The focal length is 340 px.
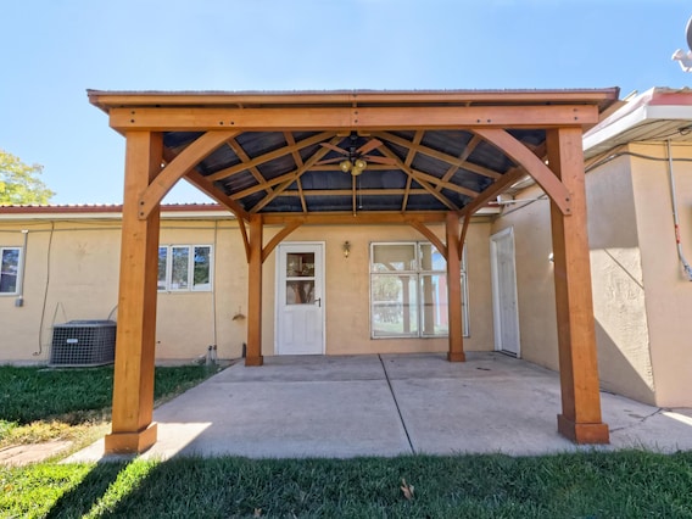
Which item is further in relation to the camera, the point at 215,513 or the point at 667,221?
the point at 667,221

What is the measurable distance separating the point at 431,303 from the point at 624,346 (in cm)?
355

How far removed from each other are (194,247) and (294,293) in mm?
2214

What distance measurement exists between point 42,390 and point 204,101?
445cm

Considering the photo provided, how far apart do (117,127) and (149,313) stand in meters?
1.53

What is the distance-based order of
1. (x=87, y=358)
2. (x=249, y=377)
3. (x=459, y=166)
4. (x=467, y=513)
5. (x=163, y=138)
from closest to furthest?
(x=467, y=513), (x=163, y=138), (x=459, y=166), (x=249, y=377), (x=87, y=358)

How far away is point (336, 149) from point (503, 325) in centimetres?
493

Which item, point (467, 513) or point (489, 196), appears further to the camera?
point (489, 196)

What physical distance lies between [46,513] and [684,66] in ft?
19.9

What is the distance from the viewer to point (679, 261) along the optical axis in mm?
3425

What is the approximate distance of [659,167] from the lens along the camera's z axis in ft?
11.6

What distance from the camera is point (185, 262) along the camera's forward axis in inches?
277

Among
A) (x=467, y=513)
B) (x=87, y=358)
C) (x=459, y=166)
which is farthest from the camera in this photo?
(x=87, y=358)

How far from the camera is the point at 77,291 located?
6.99 m

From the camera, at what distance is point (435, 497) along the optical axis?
186cm

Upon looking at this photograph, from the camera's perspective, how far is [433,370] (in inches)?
206

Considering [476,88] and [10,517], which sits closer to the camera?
[10,517]

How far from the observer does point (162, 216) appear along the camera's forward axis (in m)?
6.65

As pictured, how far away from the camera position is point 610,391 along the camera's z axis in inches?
151

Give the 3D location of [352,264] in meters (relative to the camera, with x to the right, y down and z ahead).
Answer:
(0.15, 0.11, 6.99)

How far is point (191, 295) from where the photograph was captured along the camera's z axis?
6.92 meters

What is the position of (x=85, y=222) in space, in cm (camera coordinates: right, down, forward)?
(-519, -75, 704)

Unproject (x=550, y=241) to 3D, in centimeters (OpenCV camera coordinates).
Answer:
(311, -27, 502)
